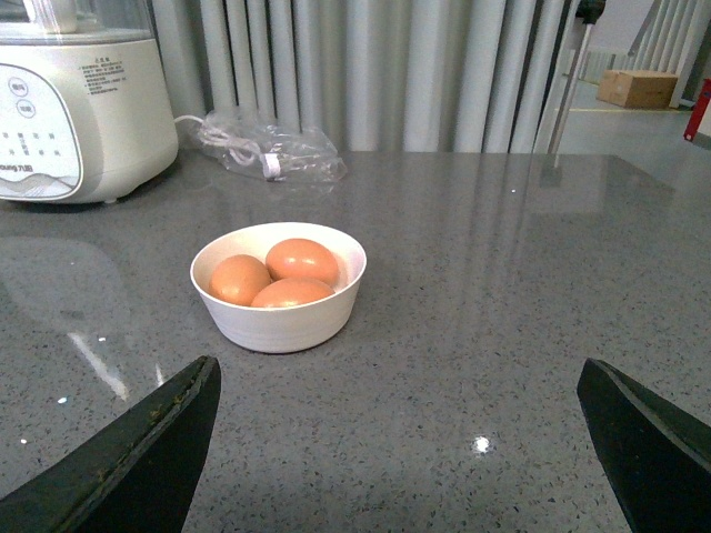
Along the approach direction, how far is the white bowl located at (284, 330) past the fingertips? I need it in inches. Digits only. 5.5
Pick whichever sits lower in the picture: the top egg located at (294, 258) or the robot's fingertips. the robot's fingertips
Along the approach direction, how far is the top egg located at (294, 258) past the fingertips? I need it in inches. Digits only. 8.3
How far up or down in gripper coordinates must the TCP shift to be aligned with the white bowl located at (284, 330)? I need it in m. down 0.096
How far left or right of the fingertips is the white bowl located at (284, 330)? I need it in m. left 0.052
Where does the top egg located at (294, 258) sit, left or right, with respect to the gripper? left
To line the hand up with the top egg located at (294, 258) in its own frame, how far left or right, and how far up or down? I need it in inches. left 2.1 / down 3.3
